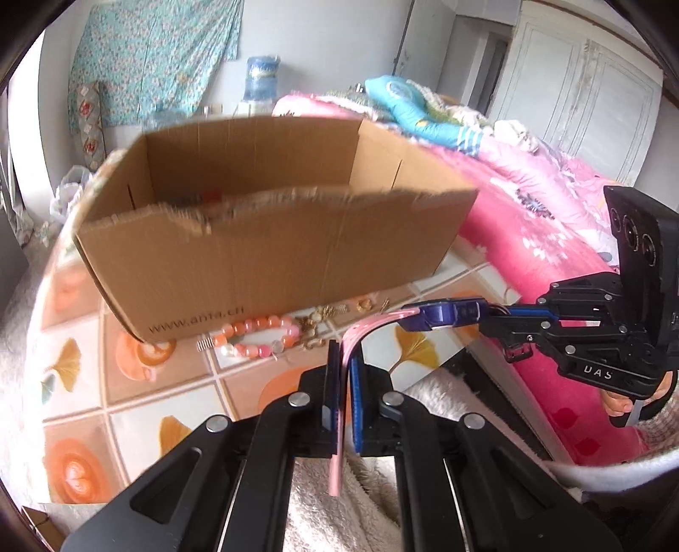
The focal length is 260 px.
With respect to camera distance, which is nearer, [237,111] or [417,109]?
[417,109]

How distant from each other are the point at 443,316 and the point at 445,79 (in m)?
3.457

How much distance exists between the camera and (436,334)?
8.79 inches

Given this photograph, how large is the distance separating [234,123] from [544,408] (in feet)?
2.098

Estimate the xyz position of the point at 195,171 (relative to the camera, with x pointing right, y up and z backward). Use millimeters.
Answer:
(-190, 151, -282)

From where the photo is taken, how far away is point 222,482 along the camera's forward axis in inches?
1.96

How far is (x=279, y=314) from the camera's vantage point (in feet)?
0.672

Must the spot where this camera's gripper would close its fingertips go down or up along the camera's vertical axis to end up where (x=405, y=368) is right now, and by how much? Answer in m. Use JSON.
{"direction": "down", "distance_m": 0.031}

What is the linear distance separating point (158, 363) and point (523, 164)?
0.861m

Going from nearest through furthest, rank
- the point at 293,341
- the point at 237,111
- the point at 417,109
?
the point at 293,341, the point at 417,109, the point at 237,111

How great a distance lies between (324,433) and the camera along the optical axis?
7.1 cm

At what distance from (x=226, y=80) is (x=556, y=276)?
224.5 cm

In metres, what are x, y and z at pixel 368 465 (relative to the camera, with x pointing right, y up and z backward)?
(0.022, -0.140, -0.168)

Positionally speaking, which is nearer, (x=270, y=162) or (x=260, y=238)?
(x=260, y=238)

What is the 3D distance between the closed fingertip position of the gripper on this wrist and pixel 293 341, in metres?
0.068

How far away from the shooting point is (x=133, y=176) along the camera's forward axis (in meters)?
0.179

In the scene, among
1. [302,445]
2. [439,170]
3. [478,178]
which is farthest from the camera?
[478,178]

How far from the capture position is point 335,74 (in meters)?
1.735

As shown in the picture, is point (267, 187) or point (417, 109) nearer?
point (267, 187)

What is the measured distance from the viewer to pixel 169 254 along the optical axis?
0.118 m

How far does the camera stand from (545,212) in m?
0.490

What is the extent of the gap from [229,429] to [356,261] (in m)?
0.153

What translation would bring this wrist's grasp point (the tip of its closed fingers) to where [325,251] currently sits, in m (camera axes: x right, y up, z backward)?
(-0.009, 0.058, -0.042)

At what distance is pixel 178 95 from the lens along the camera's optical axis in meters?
1.245

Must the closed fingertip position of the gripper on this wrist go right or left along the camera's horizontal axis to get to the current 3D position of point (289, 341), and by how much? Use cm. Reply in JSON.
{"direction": "left", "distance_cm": 3.7}

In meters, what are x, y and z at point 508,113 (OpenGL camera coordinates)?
(1.736, 1.779, -1.817)

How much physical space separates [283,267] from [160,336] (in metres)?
0.110
